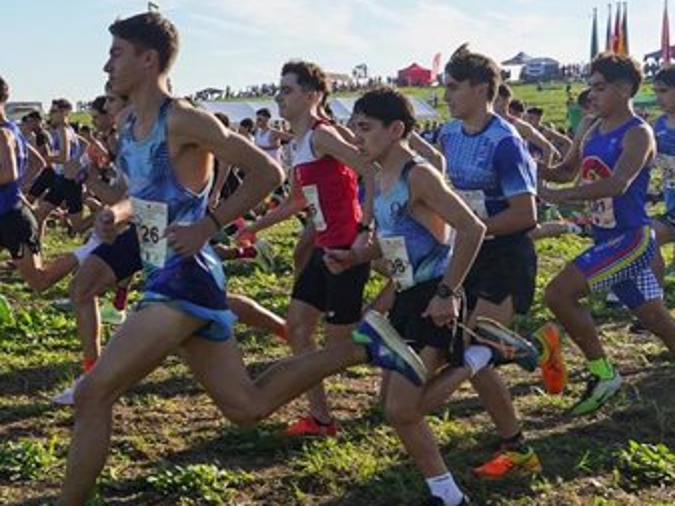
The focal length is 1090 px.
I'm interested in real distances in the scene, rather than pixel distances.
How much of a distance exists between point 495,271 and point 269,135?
495 inches

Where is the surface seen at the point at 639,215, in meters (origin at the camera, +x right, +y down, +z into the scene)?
(1.73, -0.22, 6.19)

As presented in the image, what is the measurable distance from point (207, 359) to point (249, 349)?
163 inches

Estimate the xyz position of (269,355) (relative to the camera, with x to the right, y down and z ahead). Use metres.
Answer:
(-0.52, 0.78, 8.30)

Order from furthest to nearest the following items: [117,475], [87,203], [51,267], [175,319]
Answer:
[87,203], [51,267], [117,475], [175,319]

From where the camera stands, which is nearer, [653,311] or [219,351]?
[219,351]

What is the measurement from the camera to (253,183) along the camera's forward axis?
14.1 feet

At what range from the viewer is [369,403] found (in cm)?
681

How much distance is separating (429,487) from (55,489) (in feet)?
6.01

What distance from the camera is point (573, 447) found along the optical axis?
5859mm

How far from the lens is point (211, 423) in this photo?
21.0ft

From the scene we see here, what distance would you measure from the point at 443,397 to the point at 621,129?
2263 mm

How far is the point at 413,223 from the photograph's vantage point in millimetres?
4828

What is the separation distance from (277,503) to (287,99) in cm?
237

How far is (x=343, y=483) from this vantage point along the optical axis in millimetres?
5311

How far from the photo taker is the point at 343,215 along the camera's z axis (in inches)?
240

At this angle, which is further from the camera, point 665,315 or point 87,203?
point 87,203

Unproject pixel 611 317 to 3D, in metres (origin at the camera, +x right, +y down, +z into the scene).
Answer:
(2.44, 0.57, 9.59)

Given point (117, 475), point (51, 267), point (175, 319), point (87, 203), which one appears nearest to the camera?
point (175, 319)

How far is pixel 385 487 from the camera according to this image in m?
5.23

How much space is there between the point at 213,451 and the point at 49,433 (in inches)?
43.4

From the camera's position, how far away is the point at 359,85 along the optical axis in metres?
69.0

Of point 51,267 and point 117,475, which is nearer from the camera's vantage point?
point 117,475
